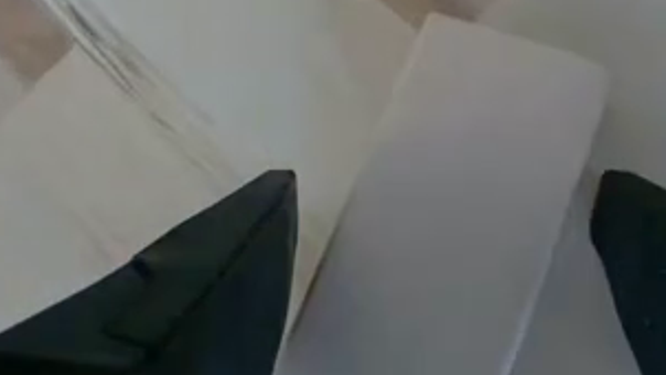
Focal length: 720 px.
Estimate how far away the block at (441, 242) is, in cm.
9.9
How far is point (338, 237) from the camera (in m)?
0.103
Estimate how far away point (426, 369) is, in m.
0.095
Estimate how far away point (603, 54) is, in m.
0.112
